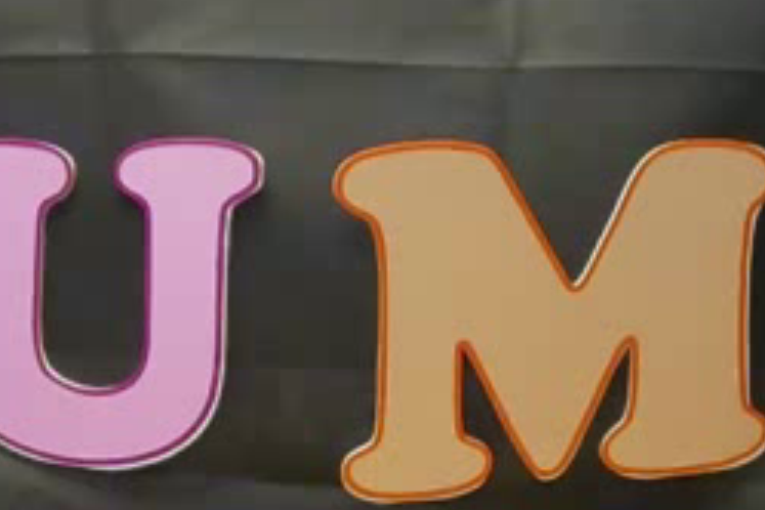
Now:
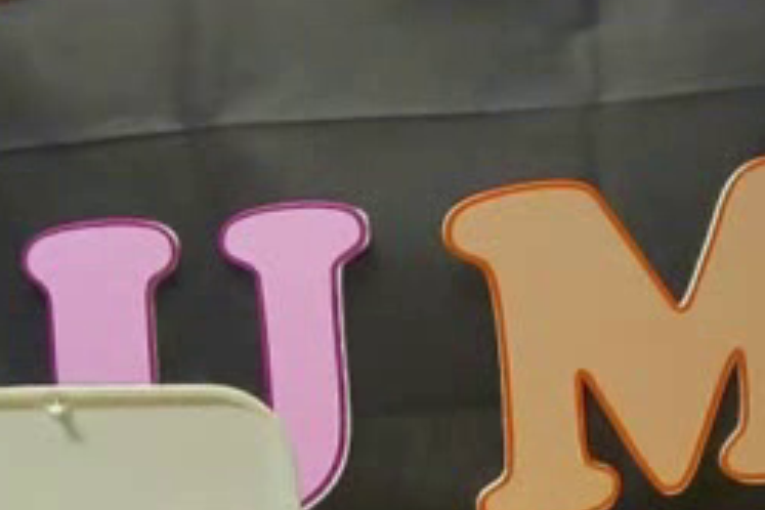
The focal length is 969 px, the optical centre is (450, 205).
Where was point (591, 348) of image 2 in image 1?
[476, 319]
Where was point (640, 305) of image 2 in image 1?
[532, 280]
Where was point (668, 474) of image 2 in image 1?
[544, 458]
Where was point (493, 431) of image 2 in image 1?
[365, 394]
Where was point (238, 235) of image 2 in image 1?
[134, 166]
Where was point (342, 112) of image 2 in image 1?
[255, 50]
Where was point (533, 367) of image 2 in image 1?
[413, 332]
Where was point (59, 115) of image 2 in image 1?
out of view
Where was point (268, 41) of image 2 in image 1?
out of view
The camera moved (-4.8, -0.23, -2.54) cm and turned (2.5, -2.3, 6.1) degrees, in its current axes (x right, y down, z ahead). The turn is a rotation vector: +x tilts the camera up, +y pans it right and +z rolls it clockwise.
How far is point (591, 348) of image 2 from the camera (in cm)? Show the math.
In image 1: (476, 319)
Lens distortion: too large to triangulate
Depth ~ 71.7 cm
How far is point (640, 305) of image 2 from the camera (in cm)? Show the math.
In image 1: (532, 280)
Lens distortion: too large to triangulate
Depth ~ 71.7 cm
